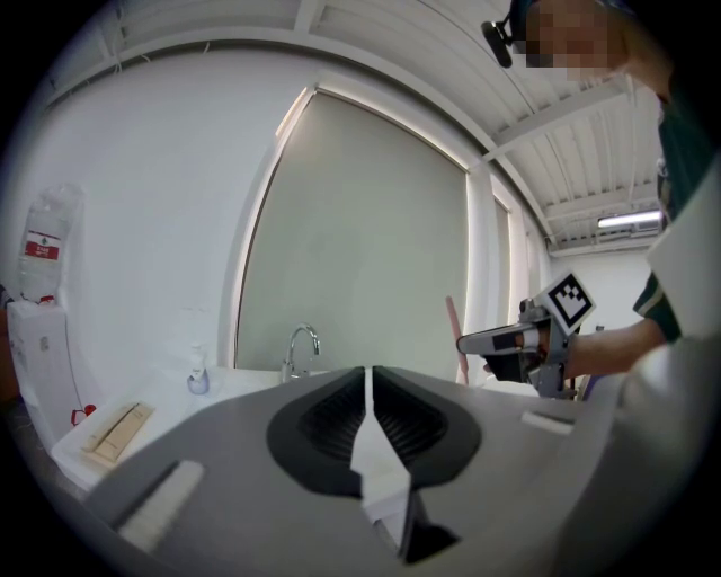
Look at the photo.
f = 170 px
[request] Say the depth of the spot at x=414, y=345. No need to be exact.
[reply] 104 centimetres
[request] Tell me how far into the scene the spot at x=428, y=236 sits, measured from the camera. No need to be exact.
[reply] 113 centimetres
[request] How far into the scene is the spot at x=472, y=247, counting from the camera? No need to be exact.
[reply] 134 centimetres
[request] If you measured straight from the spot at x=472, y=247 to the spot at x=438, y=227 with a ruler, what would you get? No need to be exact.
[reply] 45 centimetres
